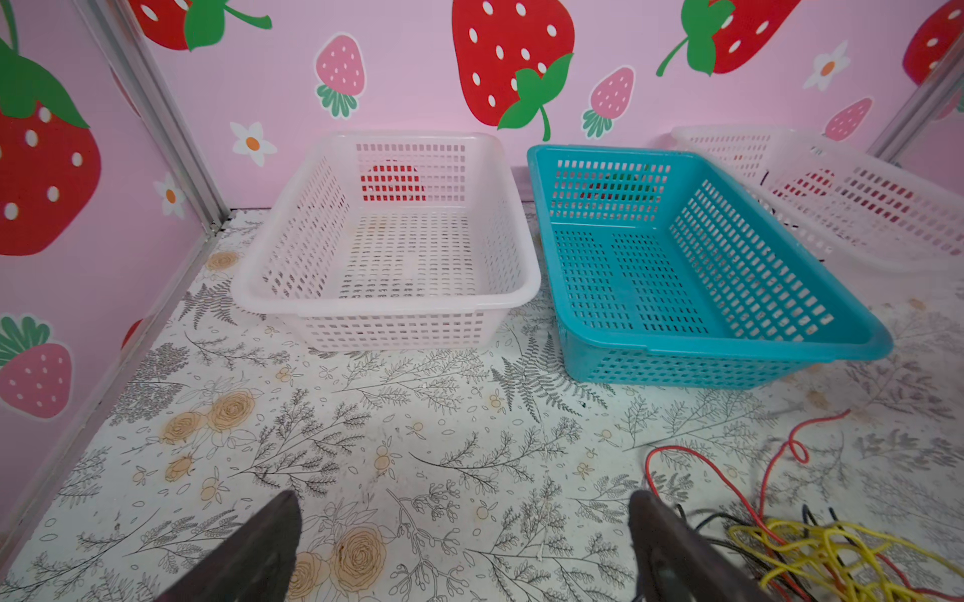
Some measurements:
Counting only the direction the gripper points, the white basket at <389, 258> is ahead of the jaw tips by 39.1 cm.
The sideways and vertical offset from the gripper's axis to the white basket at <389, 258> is 10.3 cm to the left and 5.4 cm down.
